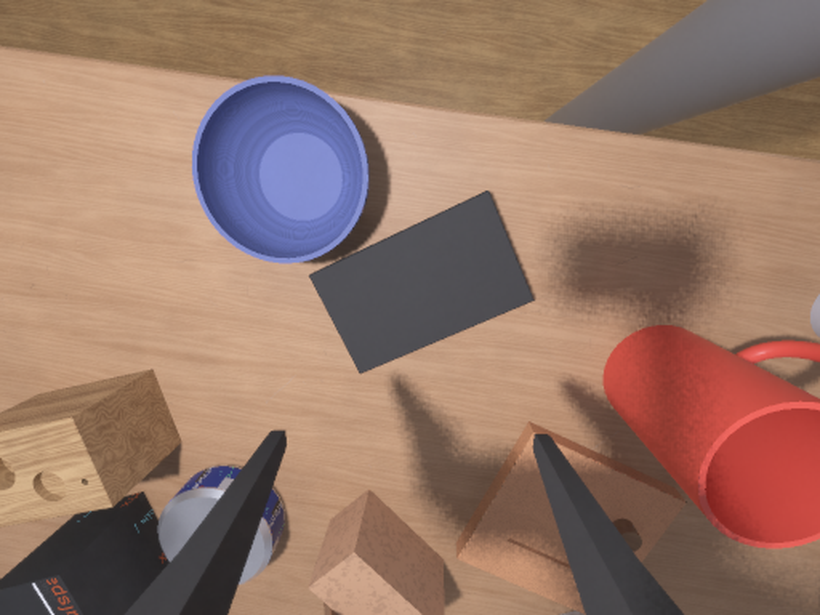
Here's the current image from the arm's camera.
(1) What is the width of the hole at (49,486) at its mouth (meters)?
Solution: 0.02m
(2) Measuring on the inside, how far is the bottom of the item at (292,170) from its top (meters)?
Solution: 0.04m
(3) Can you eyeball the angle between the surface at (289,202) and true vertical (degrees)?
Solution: 90°
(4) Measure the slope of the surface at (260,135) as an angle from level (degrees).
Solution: 44°
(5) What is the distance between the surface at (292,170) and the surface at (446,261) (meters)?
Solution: 0.11m
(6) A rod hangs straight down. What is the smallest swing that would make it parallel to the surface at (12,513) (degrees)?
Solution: 90°
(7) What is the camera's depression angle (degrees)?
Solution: 76°
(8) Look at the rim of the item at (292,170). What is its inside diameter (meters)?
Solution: 0.09m
